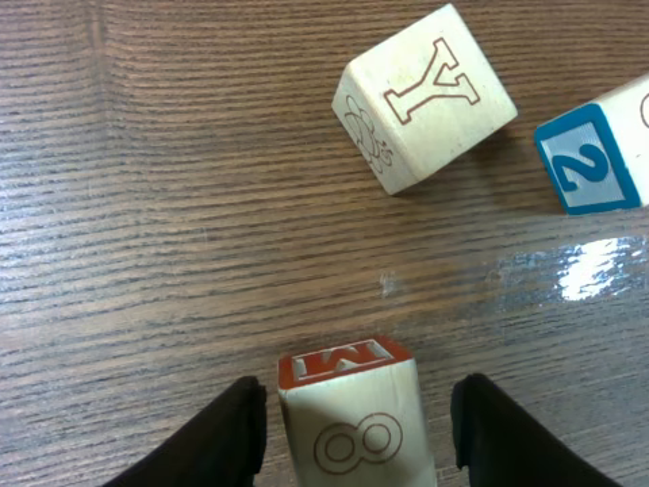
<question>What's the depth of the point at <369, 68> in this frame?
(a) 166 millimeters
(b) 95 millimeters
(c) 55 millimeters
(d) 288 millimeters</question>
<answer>b</answer>
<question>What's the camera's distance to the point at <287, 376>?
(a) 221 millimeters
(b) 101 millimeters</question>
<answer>b</answer>
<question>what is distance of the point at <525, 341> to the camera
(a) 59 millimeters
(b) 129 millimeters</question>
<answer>b</answer>
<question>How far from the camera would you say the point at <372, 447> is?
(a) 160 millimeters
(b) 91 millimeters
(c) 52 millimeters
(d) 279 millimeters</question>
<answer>b</answer>
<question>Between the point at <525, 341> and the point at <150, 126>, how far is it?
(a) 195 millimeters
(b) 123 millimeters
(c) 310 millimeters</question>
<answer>b</answer>
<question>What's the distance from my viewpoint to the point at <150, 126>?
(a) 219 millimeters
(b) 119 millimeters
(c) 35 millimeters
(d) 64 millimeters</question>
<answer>b</answer>
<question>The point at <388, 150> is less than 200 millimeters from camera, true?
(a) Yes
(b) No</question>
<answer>a</answer>
